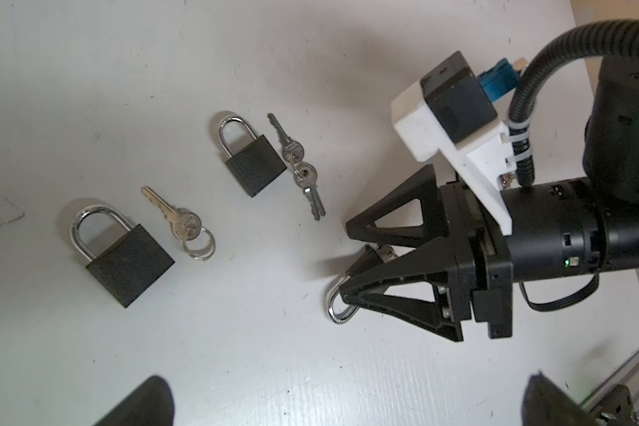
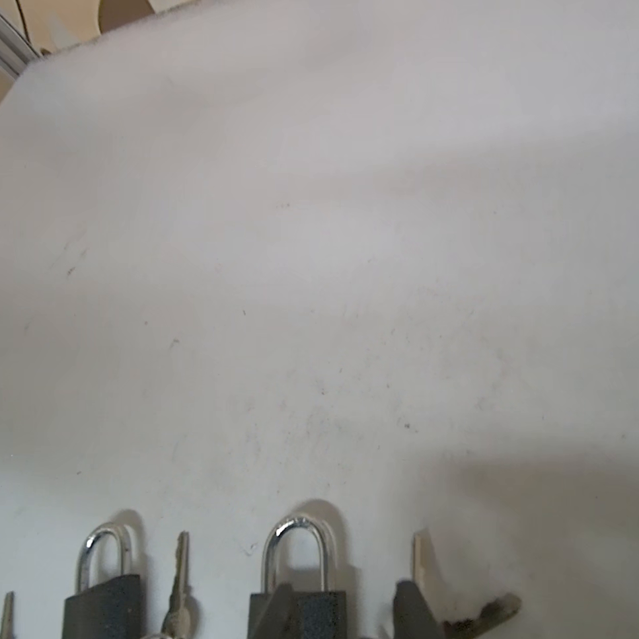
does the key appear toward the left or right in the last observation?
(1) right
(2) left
2
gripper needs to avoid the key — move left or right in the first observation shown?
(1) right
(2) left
1
